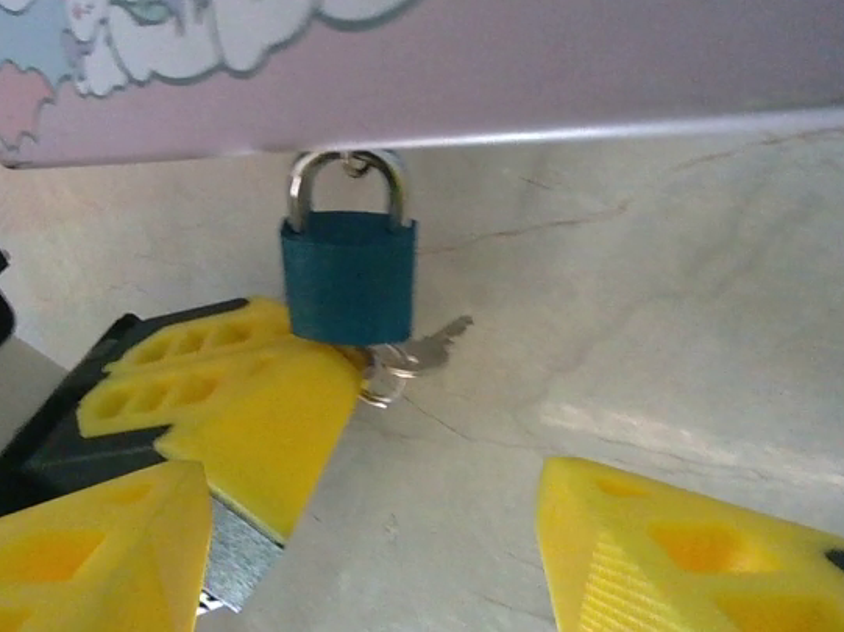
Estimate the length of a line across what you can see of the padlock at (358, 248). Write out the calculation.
Actual size ~ 2.4 cm
Edges: (283, 248), (414, 248)
Size in pixels = 414 - 283 = 131 px
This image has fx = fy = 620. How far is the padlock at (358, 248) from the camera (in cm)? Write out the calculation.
Distance = focal length * actual size / size in pixels = 620 * 2.4 / 131 = 11.4 cm
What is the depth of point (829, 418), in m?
0.102
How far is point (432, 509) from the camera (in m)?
0.176
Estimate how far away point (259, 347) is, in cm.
13.4
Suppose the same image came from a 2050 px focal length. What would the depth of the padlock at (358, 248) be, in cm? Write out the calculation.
Distance = focal length * actual size / size in pixels = 2050 * 2.4 / 131 = 37.6 cm
